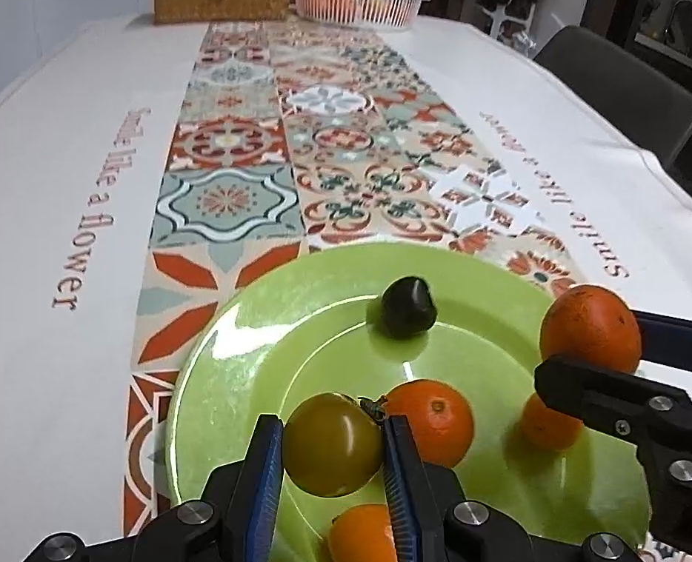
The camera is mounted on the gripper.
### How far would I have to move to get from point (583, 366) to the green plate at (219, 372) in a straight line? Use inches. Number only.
5.5

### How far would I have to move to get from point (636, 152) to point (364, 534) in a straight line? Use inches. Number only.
23.3

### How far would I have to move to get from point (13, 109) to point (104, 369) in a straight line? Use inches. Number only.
17.5

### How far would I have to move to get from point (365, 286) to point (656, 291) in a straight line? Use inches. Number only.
9.5

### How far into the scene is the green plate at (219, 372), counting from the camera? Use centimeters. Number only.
18.3

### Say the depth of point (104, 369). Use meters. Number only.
0.197

